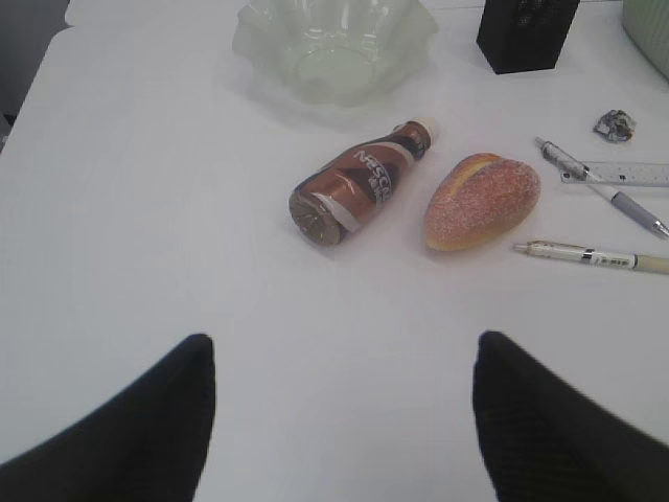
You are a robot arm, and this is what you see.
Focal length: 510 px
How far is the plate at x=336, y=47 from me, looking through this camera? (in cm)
approx. 62.2cm
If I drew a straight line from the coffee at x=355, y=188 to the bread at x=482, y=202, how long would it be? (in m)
approx. 0.098m
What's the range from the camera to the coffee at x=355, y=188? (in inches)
approx. 16.1in
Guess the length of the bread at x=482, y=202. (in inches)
approx. 4.0in
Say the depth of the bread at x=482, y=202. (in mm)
approx. 395mm
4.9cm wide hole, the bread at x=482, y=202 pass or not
no
